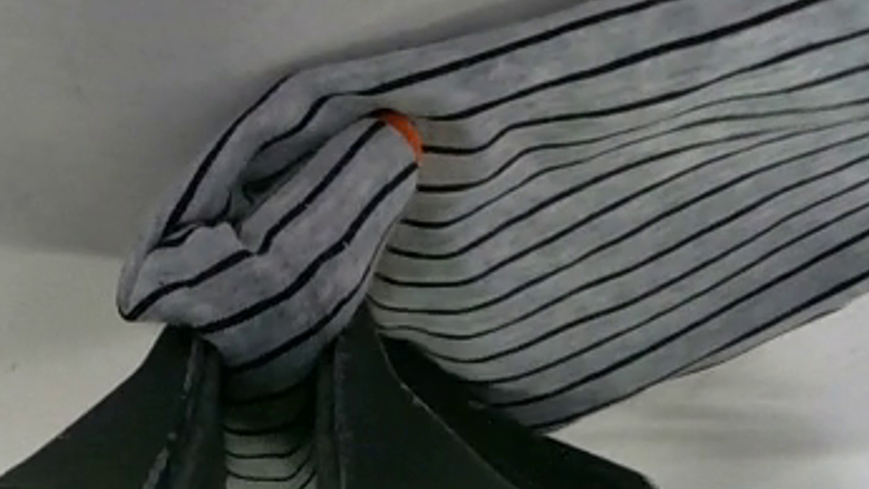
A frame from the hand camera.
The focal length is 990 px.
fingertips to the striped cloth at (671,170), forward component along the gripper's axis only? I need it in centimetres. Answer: 2.4
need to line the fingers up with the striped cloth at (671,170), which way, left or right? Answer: right
